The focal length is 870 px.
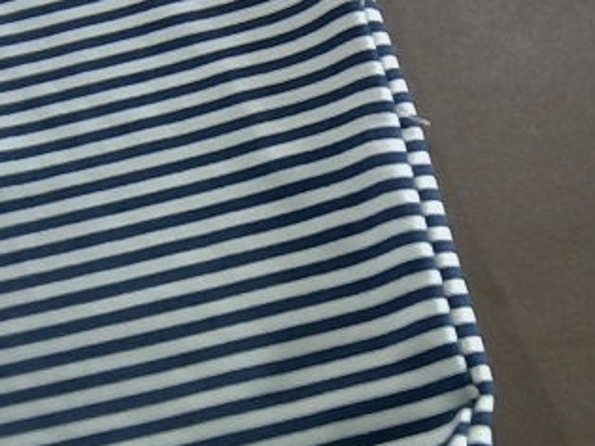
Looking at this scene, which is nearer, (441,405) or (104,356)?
(441,405)

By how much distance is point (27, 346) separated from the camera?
7.79 inches

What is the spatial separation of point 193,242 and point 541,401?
0.270 ft

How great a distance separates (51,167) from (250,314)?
0.06 metres

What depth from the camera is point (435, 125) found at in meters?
0.20

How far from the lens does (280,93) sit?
0.20m

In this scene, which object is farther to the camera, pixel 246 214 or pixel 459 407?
pixel 246 214

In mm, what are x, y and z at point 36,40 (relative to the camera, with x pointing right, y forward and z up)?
(-63, 225, 45)

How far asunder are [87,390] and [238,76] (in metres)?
0.08

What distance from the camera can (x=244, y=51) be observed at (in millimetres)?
210

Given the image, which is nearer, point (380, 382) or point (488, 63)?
point (380, 382)

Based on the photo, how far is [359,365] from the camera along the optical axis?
0.18 m

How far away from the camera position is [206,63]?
211 mm

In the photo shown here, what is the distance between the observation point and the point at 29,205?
8.25 inches

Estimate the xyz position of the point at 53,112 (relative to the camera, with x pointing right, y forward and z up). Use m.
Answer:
(-0.057, 0.217, 0.026)

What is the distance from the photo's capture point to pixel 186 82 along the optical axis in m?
0.21

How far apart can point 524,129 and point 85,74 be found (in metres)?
0.10

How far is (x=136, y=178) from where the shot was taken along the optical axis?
206 mm

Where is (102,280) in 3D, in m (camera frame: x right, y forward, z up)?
(-0.042, 0.199, -0.013)

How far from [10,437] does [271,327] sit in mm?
59

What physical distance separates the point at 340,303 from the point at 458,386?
0.03m
